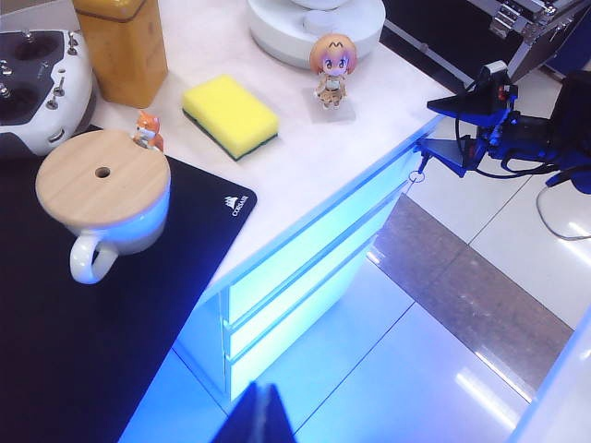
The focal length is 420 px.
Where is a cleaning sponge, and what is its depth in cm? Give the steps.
Position in the image: (229, 114)
Opposite edges: (198, 85), (263, 144)
Span in the image = √((263 - 198)² + (144 - 85)²) = 88 px
True span ≈ 10.6 cm
Distance from the camera = focal length × true span / span in the image = 420 × 10.6 / 88 = 50.6 cm
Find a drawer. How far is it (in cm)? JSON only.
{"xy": [314, 237], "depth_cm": 55.4}
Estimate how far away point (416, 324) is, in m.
1.228
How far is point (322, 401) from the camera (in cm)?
107.3
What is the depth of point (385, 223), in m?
1.413
